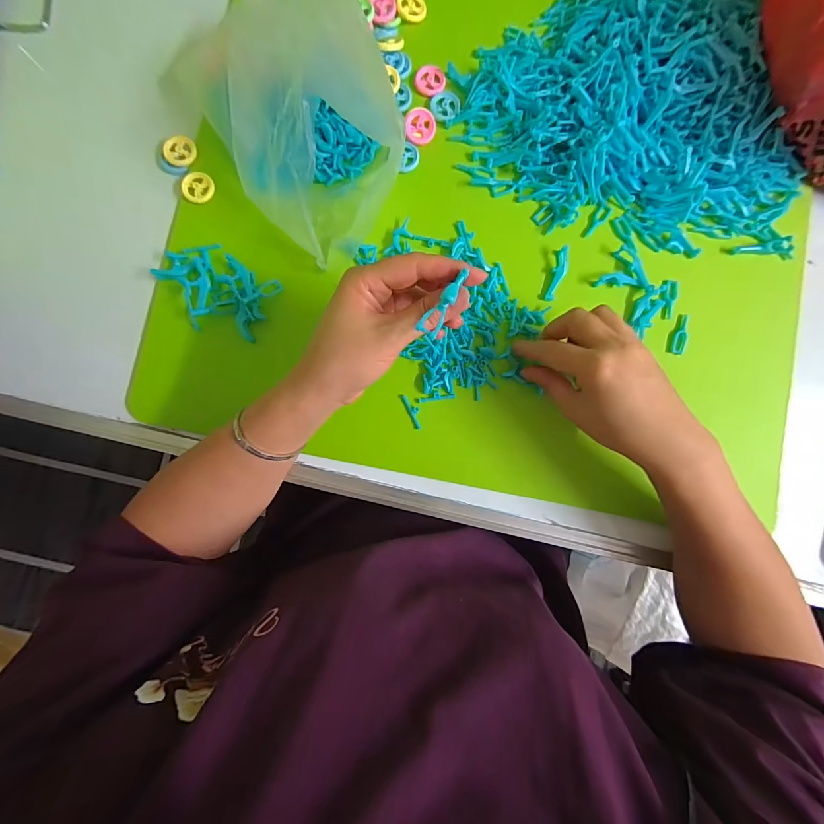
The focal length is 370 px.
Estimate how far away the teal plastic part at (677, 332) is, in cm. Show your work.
Endpoints: (683, 314), (673, 355)
True span ≈ 4.0 cm
Span in pixels = √((683 − 673)² + (355 − 314)²) = 42 px
Depth = focal length × true span ÷ span in pixels = 370 × 4.0 ÷ 42 = 35.2 cm
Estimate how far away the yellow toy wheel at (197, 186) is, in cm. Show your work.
Endpoints: (179, 188), (215, 188)
True span ≈ 3.3 cm
Span in pixels = 215 − 179 = 36 px
Depth = focal length × true span ÷ span in pixels = 370 × 3.3 ÷ 36 = 33.9 cm
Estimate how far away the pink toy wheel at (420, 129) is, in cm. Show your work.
Endpoints: (420, 107), (420, 146)
True span ≈ 3.7 cm
Span in pixels = 146 − 107 = 39 px
Depth = focal length × true span ÷ span in pixels = 370 × 3.7 ÷ 39 = 35.1 cm
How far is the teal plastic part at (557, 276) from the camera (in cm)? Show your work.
Endpoints: (565, 244), (550, 301)
True span ≈ 5.5 cm
Span in pixels = √((565 − 550)² + (301 − 244)²) = 59 px
Depth = focal length × true span ÷ span in pixels = 370 × 5.5 ÷ 59 = 34.5 cm
